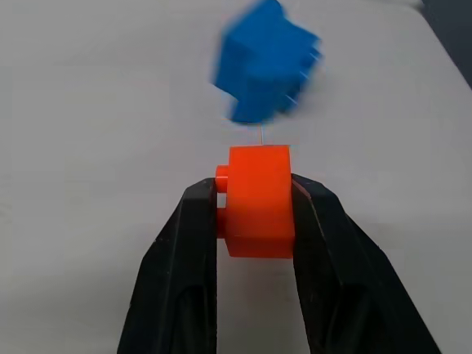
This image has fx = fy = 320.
The segment joining the small orange block near (256, 219) and the blue block near (269, 56) has a length of 9.4 cm.
Seen from the camera, the small orange block near (256, 219) lies at a depth of 8.4 cm.
Measured end to end, the small orange block near (256, 219) is approximately 3.1 cm.
The small orange block near (256, 219) is approximately 1.7 cm in width.
The blue block near (269, 56) is at a depth of 15.1 cm.
